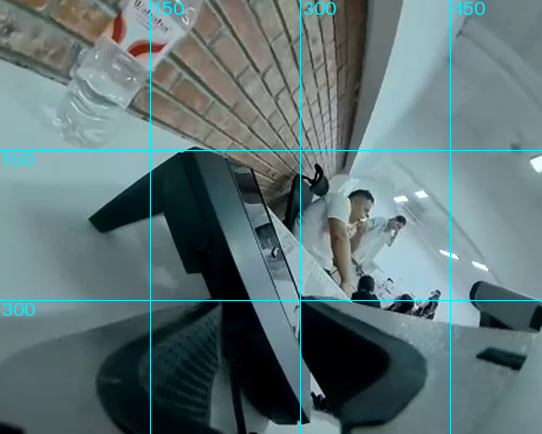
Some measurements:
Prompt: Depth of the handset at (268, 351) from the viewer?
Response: 11.4cm

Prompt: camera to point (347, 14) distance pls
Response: 45.1cm

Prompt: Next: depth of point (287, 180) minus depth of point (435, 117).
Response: -88.6cm

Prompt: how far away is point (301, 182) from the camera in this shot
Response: 130.6cm

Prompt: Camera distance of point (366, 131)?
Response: 129.6cm

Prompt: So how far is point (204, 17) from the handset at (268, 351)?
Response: 45.7cm

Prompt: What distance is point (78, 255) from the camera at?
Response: 10.6cm

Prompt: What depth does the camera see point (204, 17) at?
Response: 25.7cm

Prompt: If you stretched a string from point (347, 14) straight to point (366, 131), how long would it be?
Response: 94.5cm

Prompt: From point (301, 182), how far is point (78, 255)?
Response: 126.6cm

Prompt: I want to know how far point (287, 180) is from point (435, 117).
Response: 263.0cm

